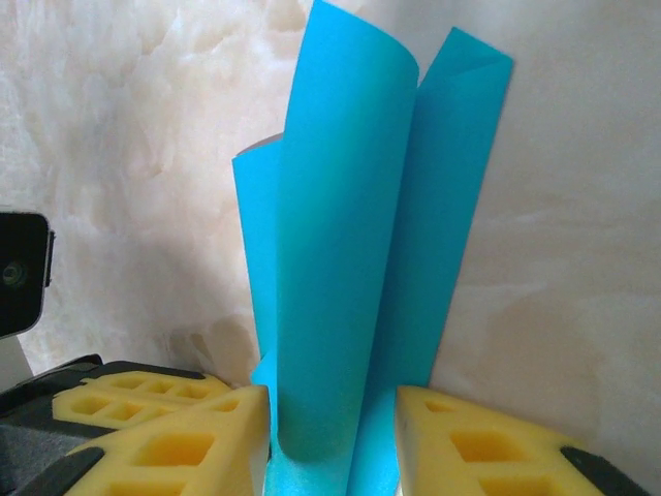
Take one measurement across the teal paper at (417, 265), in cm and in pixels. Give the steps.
True size ≈ 1.4 cm
Opposite edges: (389, 258), (456, 275)
Apparent size = √((456 - 389)² + (275 - 258)²) = 69 px
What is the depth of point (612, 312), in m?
0.065
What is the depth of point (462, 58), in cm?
7.4
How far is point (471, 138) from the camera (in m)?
0.074
